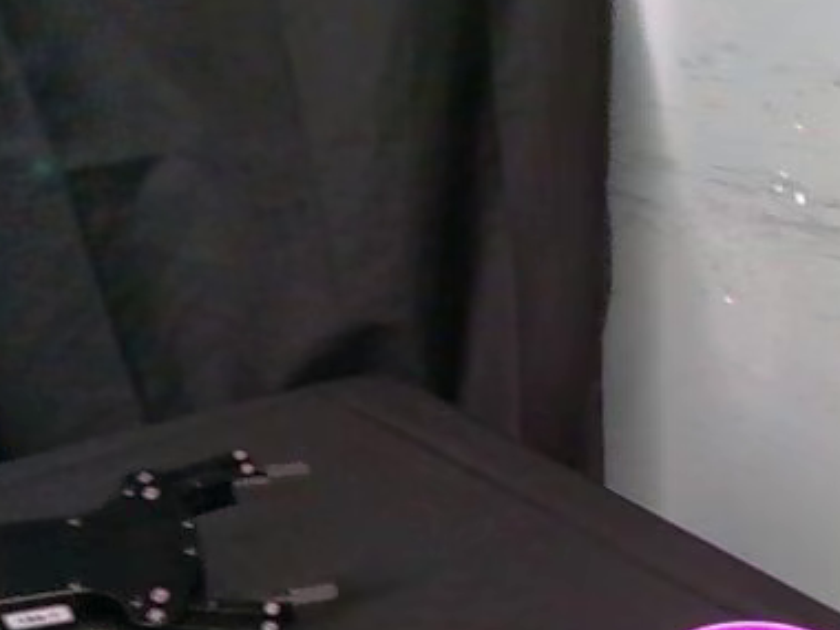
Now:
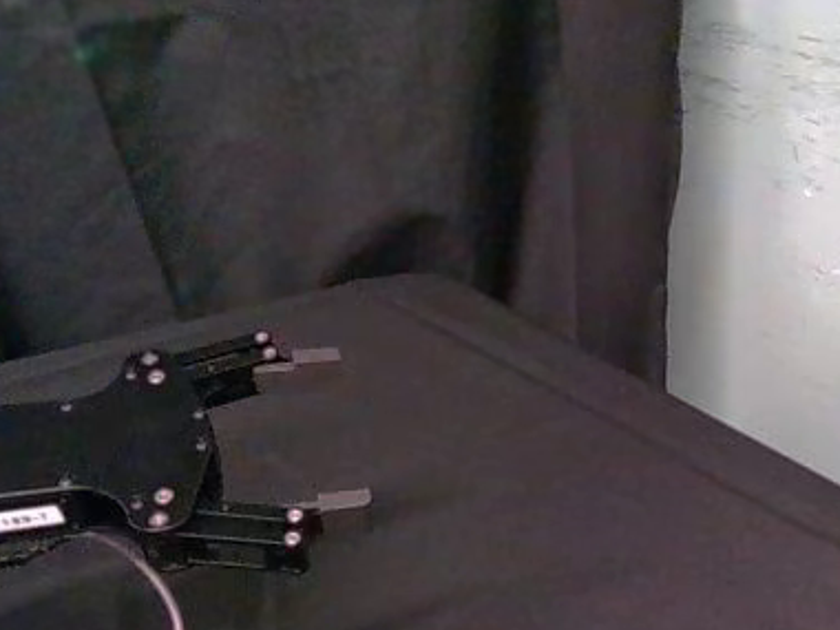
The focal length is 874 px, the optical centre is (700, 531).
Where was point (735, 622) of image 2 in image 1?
out of view
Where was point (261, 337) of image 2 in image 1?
[240, 454]
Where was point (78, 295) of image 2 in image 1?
[52, 403]
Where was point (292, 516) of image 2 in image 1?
[269, 608]
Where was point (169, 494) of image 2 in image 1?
[165, 593]
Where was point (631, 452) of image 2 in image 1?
[567, 539]
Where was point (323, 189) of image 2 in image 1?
[285, 303]
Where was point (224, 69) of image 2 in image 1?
[196, 202]
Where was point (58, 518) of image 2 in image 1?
[68, 616]
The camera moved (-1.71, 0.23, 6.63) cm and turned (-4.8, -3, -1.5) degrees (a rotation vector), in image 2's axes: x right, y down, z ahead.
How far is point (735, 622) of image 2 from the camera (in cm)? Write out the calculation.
In image 1: out of view, so can't triangulate
Depth by eye ≈ 41.7 cm
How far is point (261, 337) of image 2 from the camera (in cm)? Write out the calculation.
In image 1: (240, 454)
Lens distortion: small
Without the rotation = (240, 454) rotated by (4.8, 3, 1.5) degrees = (295, 371)
Shift in x = 295 - 261 = 34 px
Pixels from centre = 295 - 700 = -405 px
Depth = (focal length · move right - pixels from centre · move ahead) / shift = (874 · (-1.71) - (-405) · 6.63) / 34 = (-1494.54 - (-2685.15)) / 34 = 1190.61 / 34 = 35.0 cm
